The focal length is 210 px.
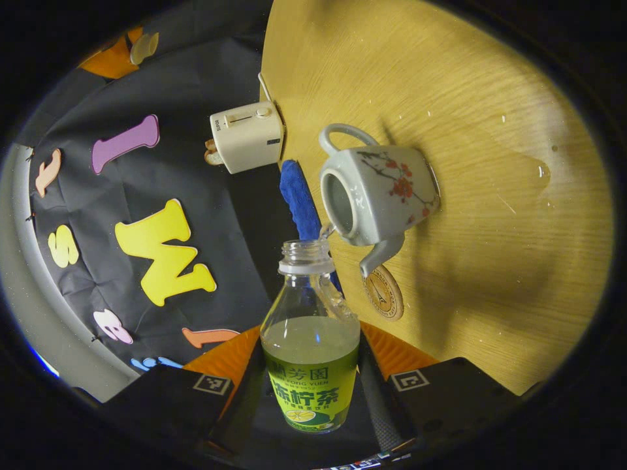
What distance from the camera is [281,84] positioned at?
274mm

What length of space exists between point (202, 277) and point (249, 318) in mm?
215

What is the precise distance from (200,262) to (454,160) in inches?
24.25

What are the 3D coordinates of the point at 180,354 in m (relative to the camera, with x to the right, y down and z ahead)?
(-0.536, 0.551, 0.575)

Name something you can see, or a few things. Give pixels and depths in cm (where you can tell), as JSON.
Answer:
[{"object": "blue cloth", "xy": [298, 195], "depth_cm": 39.8}, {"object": "round coaster", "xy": [383, 292], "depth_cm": 22.9}, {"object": "wooden table", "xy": [477, 274], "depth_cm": 9.2}, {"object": "white toaster", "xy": [245, 136], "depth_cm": 34.6}, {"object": "clear water bottle", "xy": [311, 346]}, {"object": "white flowered teapot", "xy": [379, 190], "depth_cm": 8.9}]

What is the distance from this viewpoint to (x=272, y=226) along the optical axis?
576 millimetres

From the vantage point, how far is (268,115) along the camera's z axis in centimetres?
34.4

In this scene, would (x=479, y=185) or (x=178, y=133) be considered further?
(x=178, y=133)

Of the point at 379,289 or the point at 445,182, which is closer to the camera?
the point at 445,182

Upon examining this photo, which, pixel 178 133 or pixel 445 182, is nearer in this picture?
pixel 445 182

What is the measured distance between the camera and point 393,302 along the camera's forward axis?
8.31 inches

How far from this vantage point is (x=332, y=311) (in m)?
0.097

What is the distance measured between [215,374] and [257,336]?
0.045 metres

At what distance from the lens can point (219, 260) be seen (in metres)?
0.547

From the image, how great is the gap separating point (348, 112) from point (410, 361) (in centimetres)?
21.0

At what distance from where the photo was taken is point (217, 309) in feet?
1.875

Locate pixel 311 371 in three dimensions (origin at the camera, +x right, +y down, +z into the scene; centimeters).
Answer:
(-0.1, 7.5, 8.0)

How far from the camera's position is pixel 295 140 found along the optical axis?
34.0 centimetres
